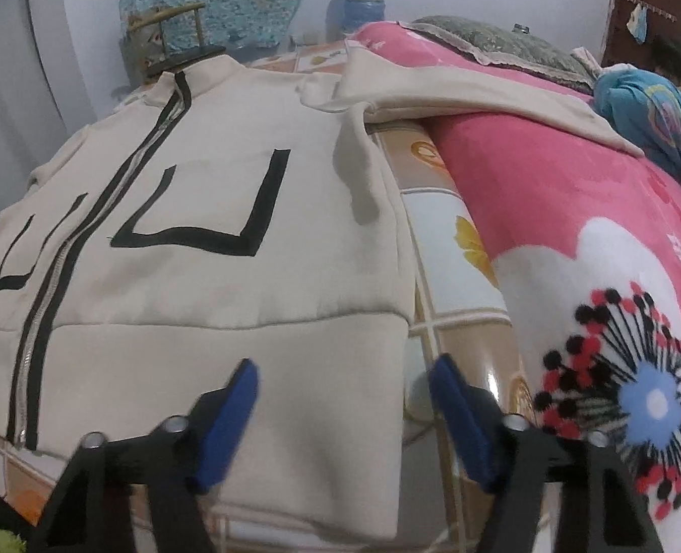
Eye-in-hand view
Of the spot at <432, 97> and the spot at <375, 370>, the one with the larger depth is the spot at <432, 97>.
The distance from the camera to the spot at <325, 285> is 14.7 centimetres.
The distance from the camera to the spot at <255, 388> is 10.9 centimetres.
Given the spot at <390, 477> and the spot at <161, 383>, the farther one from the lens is the spot at <161, 383>.
